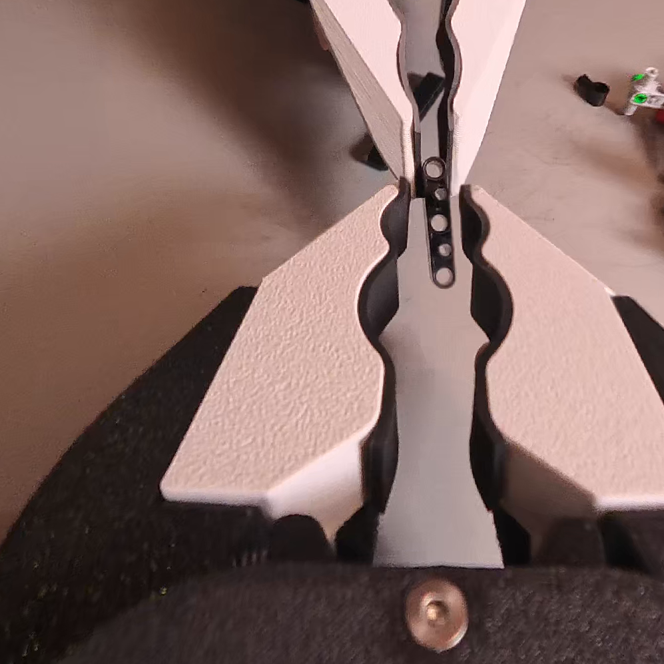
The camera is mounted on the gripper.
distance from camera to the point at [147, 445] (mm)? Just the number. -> 78
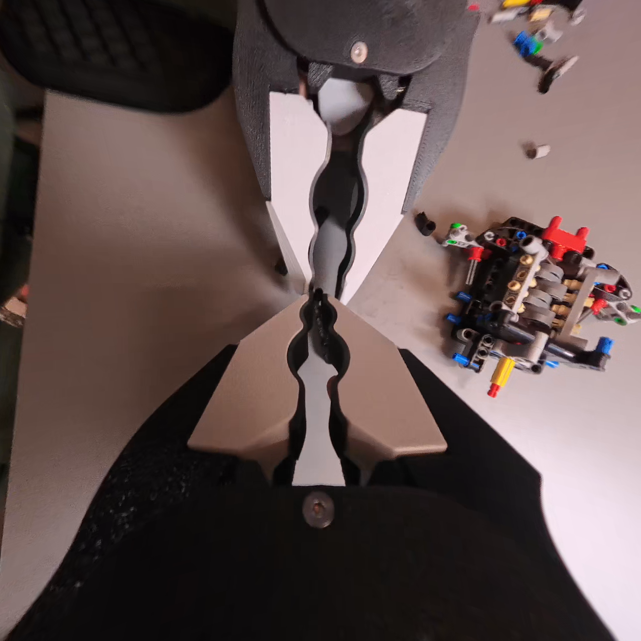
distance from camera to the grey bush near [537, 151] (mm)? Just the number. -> 182
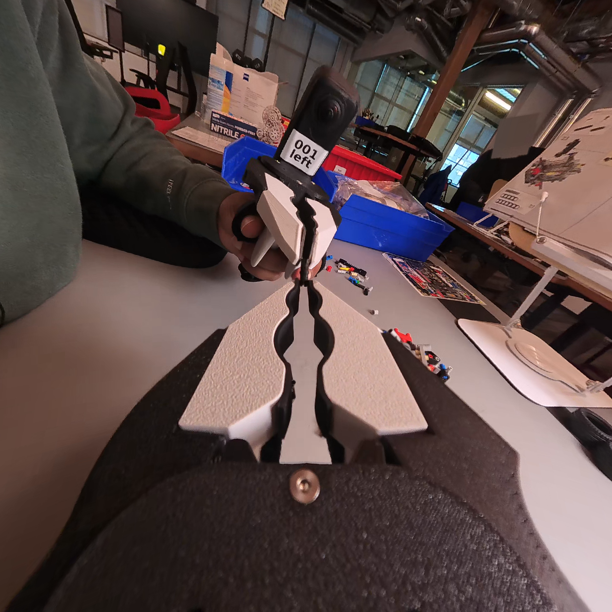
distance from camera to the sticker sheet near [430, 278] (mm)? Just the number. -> 592
